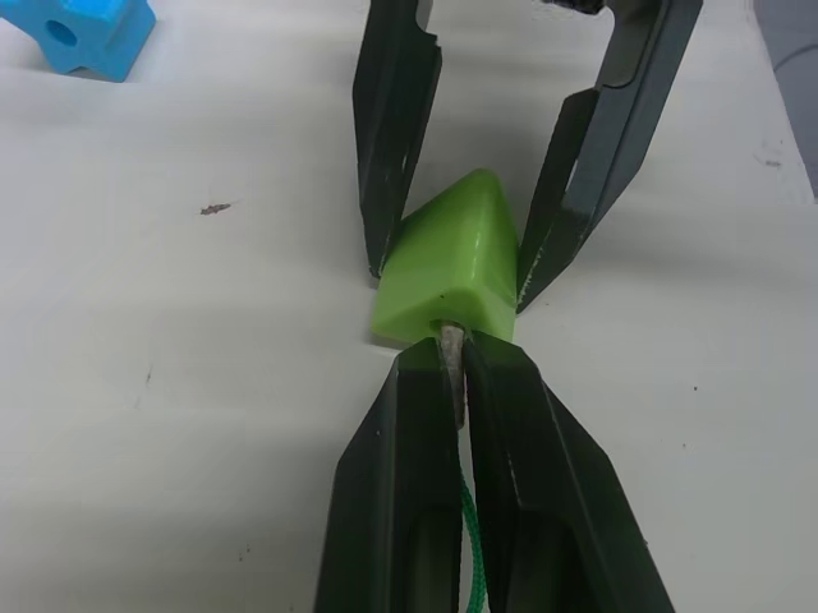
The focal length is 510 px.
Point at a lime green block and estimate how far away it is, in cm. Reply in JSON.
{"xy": [450, 271], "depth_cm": 9.9}
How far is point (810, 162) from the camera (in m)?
0.149
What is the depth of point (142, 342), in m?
0.121
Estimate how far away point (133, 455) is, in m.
0.109
